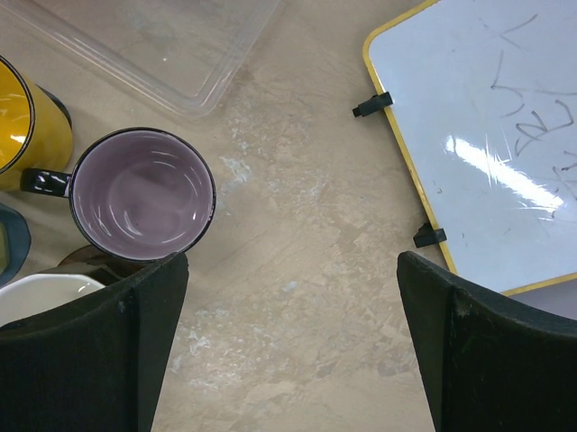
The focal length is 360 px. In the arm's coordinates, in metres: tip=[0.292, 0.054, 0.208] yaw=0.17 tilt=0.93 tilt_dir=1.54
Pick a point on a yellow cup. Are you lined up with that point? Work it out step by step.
Yellow cup: pixel (34, 119)
Going straight down, the gripper lands at: (238, 239)
Error right in the picture ~ -0.135 m
Error up in the picture ~ 0.080 m
Picture right, in the arm's axes = (cos(yaw), sin(yaw)) = (cos(0.17), sin(0.17)) = (0.986, 0.169)
Picture up, in the arm's axes = (-sin(yaw), cos(yaw)) = (-0.169, 0.986)
Move = error right * picture right + error up * picture up = -0.135 * (0.986, 0.169) + 0.080 * (-0.169, 0.986) = (-0.147, 0.056) m
New position = tip + move = (0.292, 0.054) + (-0.147, 0.056) = (0.145, 0.110) m
Length of the move = sqrt((-0.147)**2 + 0.056**2) = 0.157 m
Lined up (within 0.02 m)? 0.157 >= 0.02, so no
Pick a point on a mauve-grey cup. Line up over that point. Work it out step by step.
Mauve-grey cup: pixel (142, 195)
Going straight down, the gripper lands at: (238, 239)
Error right in the picture ~ -0.084 m
Error up in the picture ~ 0.040 m
Picture right, in the arm's axes = (cos(yaw), sin(yaw)) = (cos(0.17), sin(0.17)) = (0.986, 0.169)
Picture up, in the arm's axes = (-sin(yaw), cos(yaw)) = (-0.169, 0.986)
Move = error right * picture right + error up * picture up = -0.084 * (0.986, 0.169) + 0.040 * (-0.169, 0.986) = (-0.090, 0.025) m
New position = tip + move = (0.292, 0.054) + (-0.090, 0.025) = (0.202, 0.079) m
Length of the move = sqrt((-0.090)**2 + 0.025**2) = 0.093 m
Lined up to begin with (within 0.02 m)? 0.093 >= 0.02, so no
